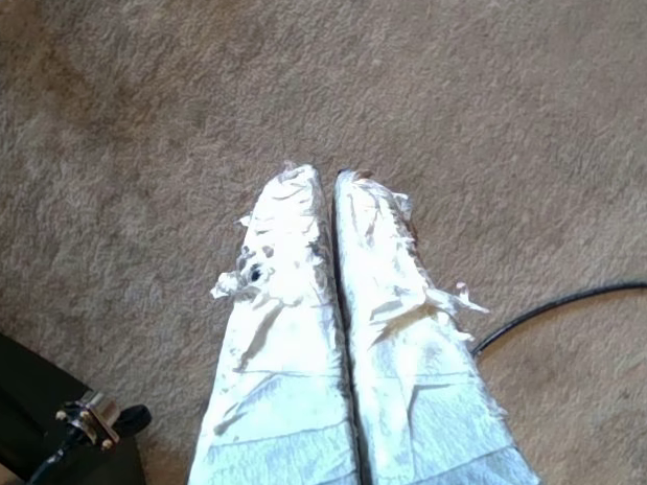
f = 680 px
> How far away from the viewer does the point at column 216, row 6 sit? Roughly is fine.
53 centimeters
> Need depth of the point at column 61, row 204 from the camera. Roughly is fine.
55 centimeters
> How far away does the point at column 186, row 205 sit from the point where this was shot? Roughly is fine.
56 centimeters
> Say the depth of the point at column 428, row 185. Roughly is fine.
57 centimeters
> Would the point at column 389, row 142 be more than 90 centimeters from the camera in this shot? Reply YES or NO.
NO
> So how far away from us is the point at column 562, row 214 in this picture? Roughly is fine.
59 centimeters
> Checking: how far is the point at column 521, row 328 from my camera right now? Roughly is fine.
61 centimeters
